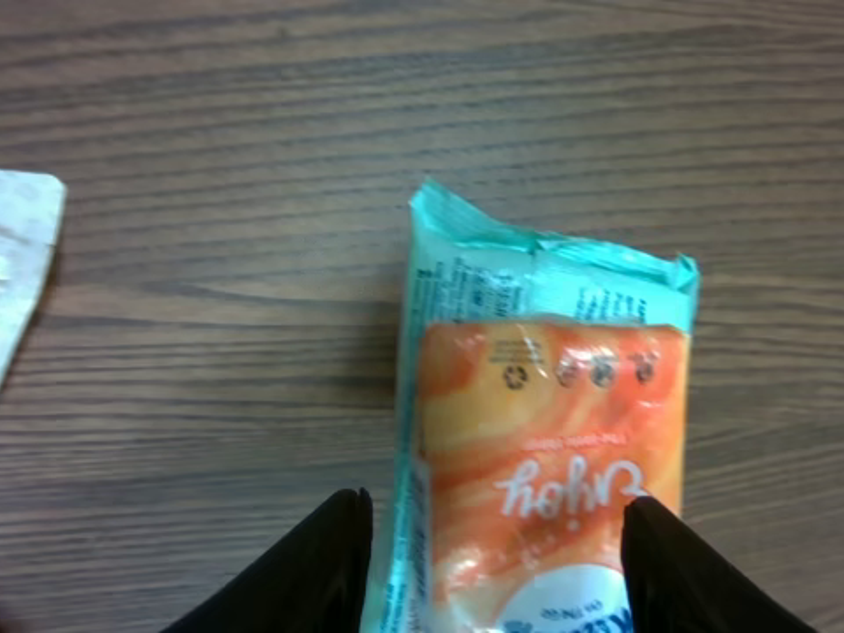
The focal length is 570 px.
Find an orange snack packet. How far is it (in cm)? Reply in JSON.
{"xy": [551, 398], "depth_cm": 11.1}
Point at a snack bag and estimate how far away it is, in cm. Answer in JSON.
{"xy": [500, 273], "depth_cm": 13.5}
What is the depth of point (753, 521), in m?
0.268
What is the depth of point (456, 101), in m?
0.242
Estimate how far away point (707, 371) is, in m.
0.264
